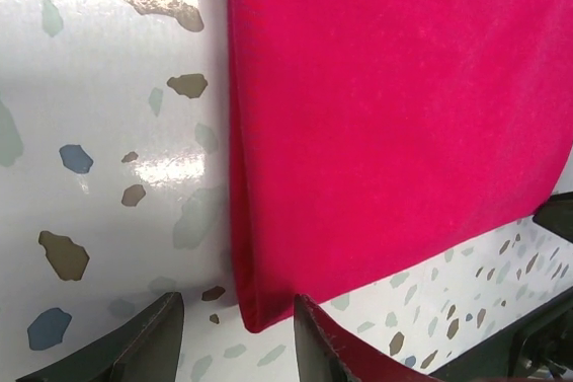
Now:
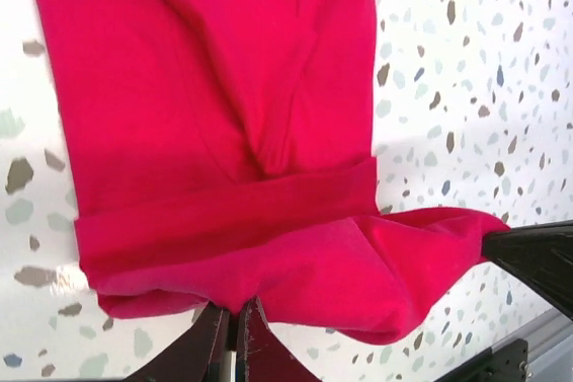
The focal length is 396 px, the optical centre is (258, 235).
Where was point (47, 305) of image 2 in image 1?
[150, 59]
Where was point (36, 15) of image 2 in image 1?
out of view
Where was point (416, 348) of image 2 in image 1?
[527, 271]
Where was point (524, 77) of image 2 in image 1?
out of view
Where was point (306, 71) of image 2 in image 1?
out of view
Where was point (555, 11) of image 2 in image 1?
out of view
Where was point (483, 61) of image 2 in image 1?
out of view
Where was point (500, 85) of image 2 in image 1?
out of view
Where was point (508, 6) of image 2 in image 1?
out of view
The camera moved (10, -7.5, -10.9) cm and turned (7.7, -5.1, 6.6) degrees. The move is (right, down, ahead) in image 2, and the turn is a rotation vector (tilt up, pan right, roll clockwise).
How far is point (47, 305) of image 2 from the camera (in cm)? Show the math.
Match in image 1: (150, 59)
Lens distortion: small
Corrected for the turn = (150, 59) rotated by (-7.7, 5.1, -6.6) degrees = (176, 133)
Shift in y = 133 - 305 = -172 px
Pixels from centre = 133 - 235 = -102 px
Depth = (focal length * move down - pixels from centre * move ahead) / shift = (396 * (-7.5) - (-102) * (-10.9)) / (-172) = (-2970 - 1111.8) / (-172) = -4081.8 / (-172) = 23.7 cm
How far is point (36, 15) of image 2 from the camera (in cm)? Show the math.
Match in image 1: out of view, so can't triangulate
Depth: about 20.7 cm
